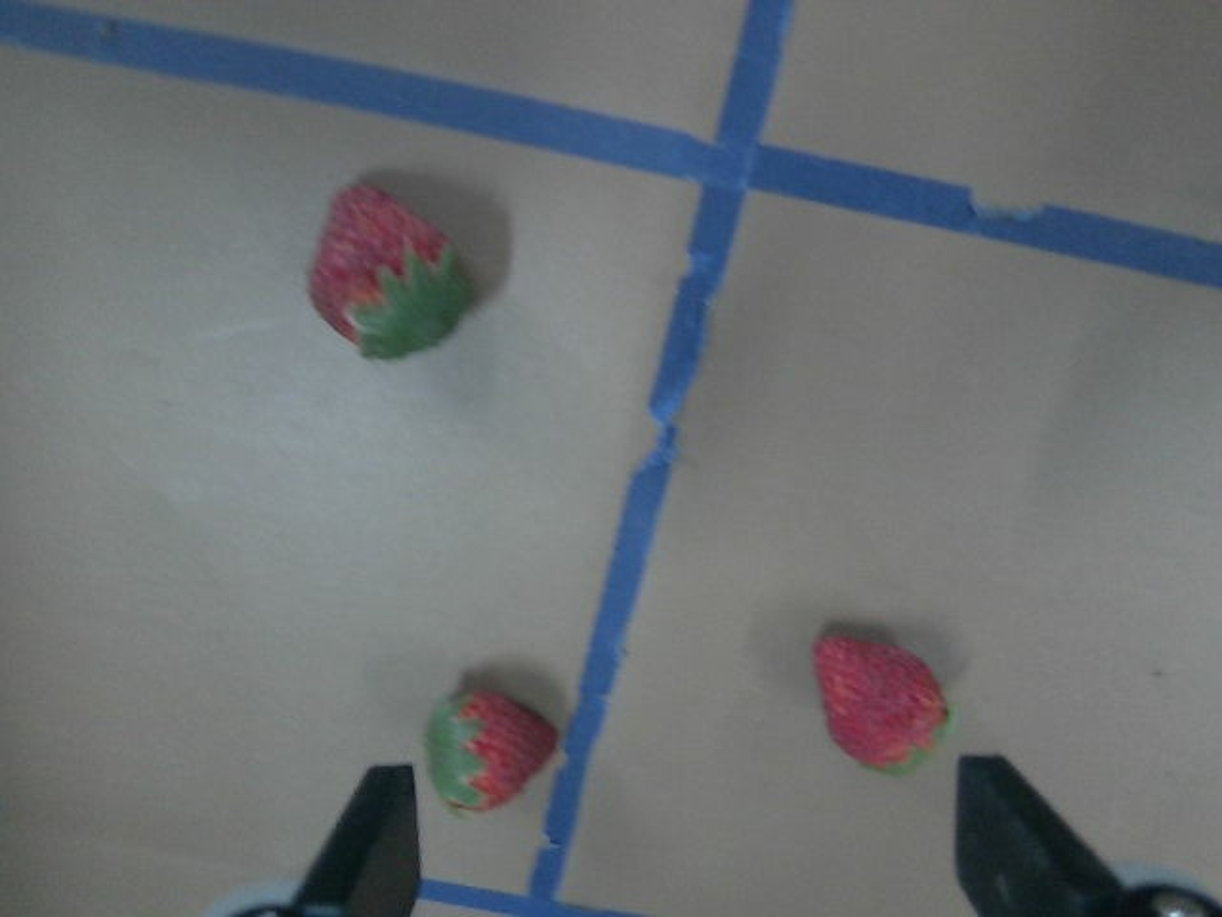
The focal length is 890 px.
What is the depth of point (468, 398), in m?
0.217
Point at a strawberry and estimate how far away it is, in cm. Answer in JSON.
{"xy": [388, 285], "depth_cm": 17.8}
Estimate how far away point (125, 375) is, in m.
0.217
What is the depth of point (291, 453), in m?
0.224
